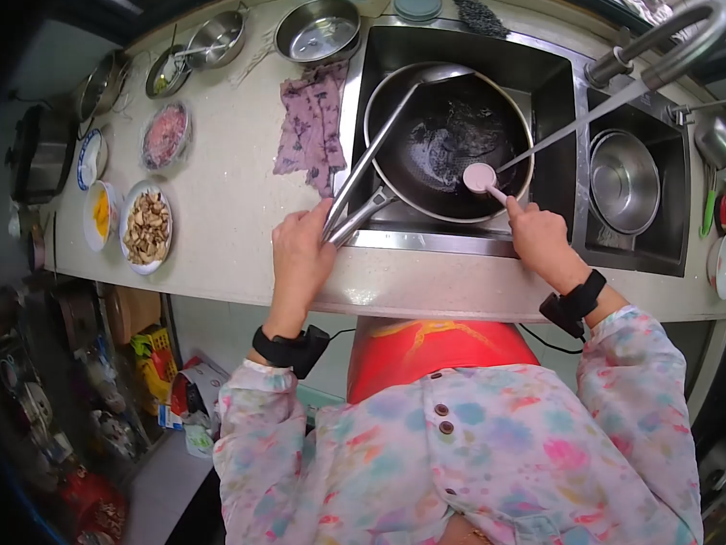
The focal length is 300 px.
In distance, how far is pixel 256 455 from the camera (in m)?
0.236

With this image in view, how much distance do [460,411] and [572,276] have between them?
0.216 metres

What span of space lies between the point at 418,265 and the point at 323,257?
149 mm

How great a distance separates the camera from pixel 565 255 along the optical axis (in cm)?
29.3

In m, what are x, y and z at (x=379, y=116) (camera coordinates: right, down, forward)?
(0.018, -0.256, 0.438)

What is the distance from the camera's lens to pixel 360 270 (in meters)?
0.437

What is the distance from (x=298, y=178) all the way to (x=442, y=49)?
0.447 m

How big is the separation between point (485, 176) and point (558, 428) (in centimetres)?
45.3

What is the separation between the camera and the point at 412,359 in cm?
32.3

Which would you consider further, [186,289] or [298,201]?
[186,289]

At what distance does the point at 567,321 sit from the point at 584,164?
0.264m

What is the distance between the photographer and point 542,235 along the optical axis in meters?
0.316

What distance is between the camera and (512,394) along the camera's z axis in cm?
19.7

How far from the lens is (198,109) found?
16.87 inches

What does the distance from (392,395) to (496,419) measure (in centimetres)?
8.7

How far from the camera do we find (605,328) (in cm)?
24.4

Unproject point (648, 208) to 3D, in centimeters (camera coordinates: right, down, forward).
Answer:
(59.9, -14.7, 39.6)

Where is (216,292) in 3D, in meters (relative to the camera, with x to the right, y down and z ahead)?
(-0.264, 0.033, 0.482)

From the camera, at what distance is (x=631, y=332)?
215 mm
